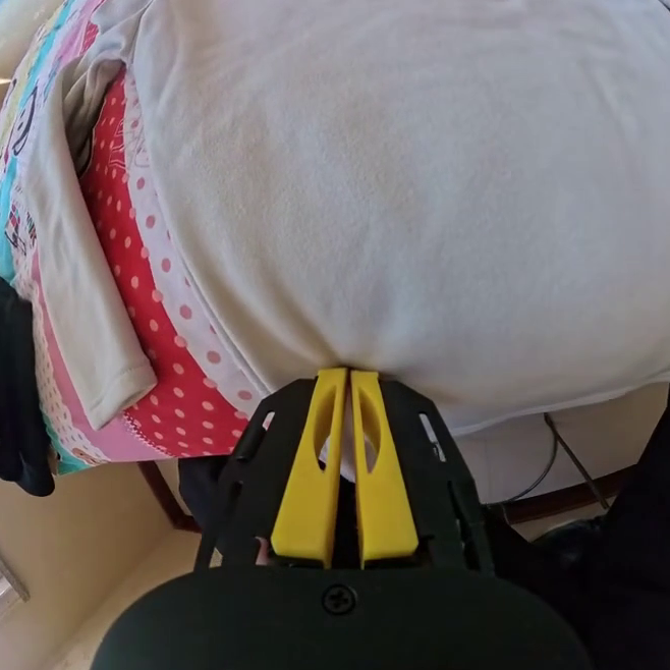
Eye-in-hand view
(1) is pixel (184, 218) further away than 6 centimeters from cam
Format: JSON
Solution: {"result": true}
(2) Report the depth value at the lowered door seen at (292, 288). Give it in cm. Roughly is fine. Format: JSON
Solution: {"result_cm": null}
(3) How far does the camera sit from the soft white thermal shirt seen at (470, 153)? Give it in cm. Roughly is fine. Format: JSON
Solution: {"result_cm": 9}
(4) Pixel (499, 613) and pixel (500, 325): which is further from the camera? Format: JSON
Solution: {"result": "pixel (500, 325)"}
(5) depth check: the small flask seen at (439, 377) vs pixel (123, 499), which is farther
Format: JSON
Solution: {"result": null}
